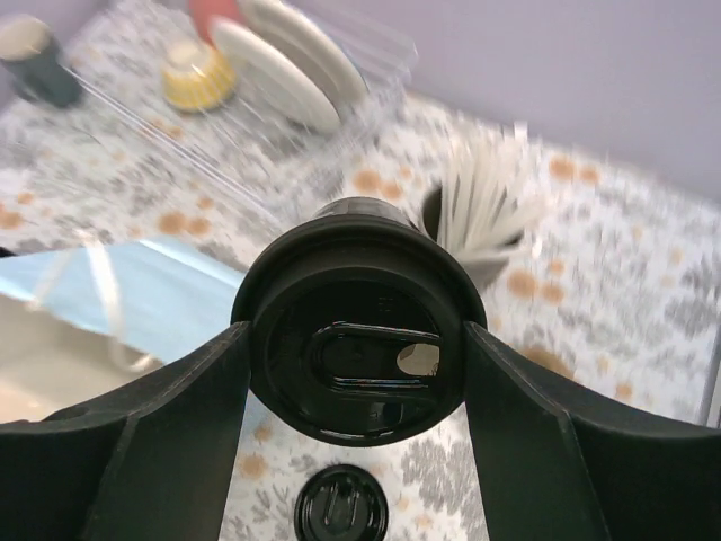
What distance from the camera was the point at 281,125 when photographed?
0.697 m

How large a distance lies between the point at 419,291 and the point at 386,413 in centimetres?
4.8

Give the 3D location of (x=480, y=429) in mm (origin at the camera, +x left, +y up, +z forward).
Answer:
(-32, -41, 117)

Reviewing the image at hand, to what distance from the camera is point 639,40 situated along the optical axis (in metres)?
0.508

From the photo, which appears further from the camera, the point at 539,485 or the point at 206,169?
the point at 206,169

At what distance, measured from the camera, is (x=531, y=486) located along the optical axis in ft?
0.272

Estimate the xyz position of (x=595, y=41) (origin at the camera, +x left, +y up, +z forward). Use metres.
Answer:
(-0.285, 0.285, 0.531)

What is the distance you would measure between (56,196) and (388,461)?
0.609 meters

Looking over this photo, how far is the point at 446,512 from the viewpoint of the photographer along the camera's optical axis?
490 mm

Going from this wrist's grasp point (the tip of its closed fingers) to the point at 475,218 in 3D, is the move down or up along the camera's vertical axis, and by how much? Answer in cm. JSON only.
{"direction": "up", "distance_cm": 8.2}

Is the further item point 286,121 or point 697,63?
point 286,121

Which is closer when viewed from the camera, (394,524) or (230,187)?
(394,524)

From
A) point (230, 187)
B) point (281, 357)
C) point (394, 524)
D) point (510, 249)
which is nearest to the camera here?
point (281, 357)

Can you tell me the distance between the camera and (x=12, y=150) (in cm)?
69.2

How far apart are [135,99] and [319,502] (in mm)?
678

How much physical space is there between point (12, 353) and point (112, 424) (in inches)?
15.19

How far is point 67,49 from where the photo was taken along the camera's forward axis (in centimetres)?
77.2

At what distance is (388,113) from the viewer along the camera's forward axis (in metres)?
0.702

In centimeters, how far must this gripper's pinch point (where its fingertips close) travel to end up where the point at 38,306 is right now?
34.0

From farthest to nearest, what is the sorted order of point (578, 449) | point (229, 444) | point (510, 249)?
point (510, 249), point (229, 444), point (578, 449)

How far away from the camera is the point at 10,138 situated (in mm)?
701

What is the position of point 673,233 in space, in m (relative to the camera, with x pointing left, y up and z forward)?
(-0.437, 0.058, 0.613)

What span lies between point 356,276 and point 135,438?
0.076 m

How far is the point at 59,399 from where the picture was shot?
0.355 m

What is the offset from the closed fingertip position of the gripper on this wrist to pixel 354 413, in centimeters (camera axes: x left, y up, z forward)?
(0.1, -2.8, 0.3)

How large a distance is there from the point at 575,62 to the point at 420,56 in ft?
0.722

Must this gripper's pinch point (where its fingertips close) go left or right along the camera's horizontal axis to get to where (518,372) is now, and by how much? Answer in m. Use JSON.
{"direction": "right", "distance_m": 0.036}
